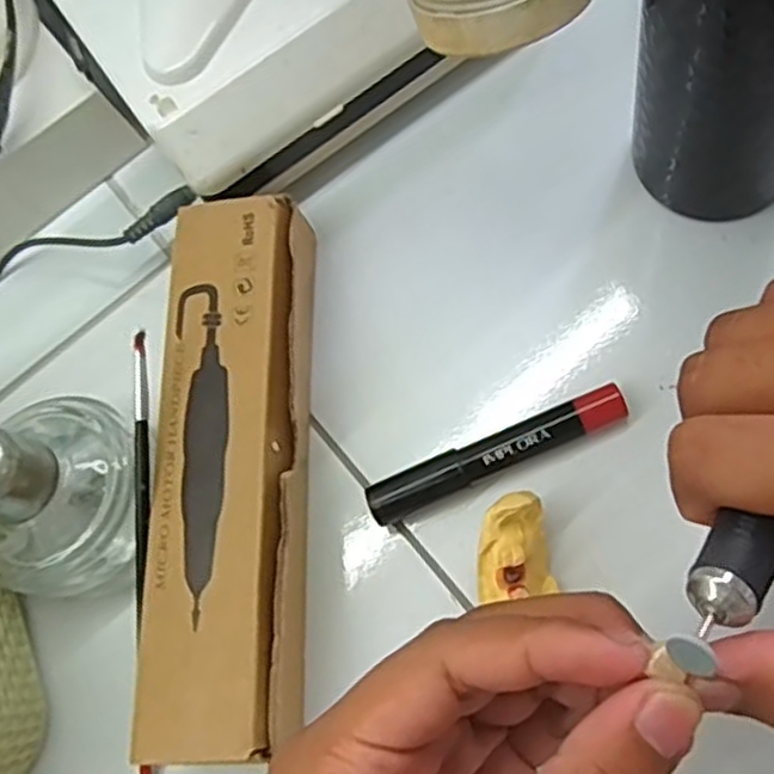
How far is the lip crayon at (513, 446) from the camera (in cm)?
32.5
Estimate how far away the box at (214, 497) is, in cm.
31.9
